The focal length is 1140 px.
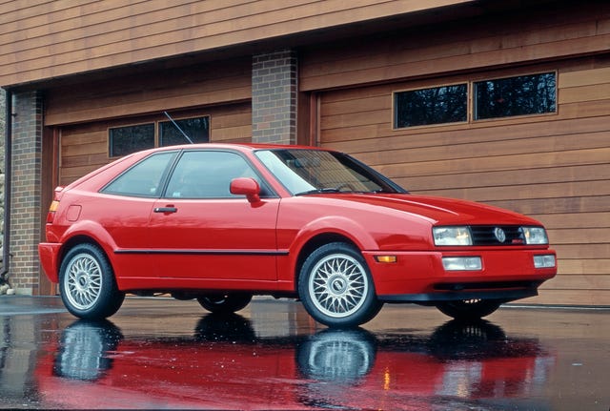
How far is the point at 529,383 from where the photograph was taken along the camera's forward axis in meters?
5.78

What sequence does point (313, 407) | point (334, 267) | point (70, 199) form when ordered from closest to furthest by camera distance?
1. point (313, 407)
2. point (334, 267)
3. point (70, 199)

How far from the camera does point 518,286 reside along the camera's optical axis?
8641 mm

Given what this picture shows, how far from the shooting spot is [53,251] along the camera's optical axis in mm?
10242

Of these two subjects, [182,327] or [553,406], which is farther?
[182,327]

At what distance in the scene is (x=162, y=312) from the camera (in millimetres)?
11477

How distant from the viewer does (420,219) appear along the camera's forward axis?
8211mm

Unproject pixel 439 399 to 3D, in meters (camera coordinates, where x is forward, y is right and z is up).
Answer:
(5.24, 0.62, -0.89)

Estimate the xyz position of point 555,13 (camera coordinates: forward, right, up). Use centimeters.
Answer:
(1252, 274, 210)

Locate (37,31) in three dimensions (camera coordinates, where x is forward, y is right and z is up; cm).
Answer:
(1795, -420, 272)

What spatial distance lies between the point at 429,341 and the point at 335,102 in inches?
292

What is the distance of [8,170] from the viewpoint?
62.2 ft

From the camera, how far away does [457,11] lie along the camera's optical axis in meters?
13.0

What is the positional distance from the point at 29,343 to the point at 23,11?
11.4 metres

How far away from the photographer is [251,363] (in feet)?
21.4

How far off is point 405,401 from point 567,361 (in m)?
1.92

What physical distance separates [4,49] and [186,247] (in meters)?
10.4

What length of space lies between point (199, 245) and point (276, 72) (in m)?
6.31

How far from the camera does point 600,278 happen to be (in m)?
12.2

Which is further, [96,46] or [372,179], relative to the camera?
[96,46]

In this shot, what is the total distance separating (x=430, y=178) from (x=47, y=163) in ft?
25.3

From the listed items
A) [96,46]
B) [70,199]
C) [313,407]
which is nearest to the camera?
[313,407]

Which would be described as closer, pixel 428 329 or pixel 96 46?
pixel 428 329
